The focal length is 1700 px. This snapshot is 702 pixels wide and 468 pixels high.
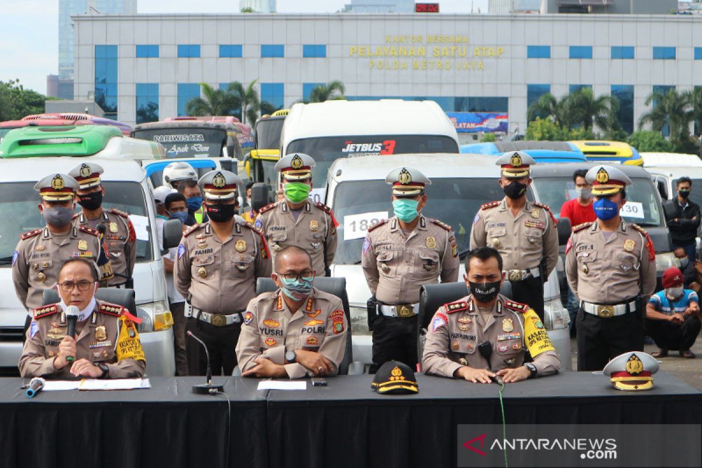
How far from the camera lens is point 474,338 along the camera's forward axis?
10.5 metres

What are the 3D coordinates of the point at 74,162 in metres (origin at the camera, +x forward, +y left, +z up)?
(15.50, 2.52, 0.65)

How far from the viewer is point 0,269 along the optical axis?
45.8 ft

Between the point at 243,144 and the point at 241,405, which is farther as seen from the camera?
the point at 243,144

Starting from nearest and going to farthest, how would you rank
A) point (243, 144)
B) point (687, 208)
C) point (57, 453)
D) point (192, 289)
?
point (57, 453), point (192, 289), point (687, 208), point (243, 144)

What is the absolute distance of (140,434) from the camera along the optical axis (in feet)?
27.1

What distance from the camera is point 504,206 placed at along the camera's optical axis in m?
14.1

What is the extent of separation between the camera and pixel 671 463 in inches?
327

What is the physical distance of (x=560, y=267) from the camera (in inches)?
778

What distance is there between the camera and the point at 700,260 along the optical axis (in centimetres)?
2522

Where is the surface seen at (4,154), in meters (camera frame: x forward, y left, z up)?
(18.47, 3.75, 0.87)

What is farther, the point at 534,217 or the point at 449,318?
the point at 534,217

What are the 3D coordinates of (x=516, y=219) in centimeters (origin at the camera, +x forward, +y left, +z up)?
(1397, -135, 12)

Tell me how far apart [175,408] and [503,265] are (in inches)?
238

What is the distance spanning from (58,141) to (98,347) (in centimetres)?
891

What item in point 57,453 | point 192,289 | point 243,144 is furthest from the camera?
point 243,144

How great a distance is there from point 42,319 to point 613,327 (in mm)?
4796

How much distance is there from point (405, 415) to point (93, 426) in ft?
5.00

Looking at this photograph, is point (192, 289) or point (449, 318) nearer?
point (449, 318)

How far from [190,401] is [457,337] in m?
2.65

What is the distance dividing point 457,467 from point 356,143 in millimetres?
12917

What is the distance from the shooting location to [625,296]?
1337 cm

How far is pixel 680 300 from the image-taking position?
785 inches
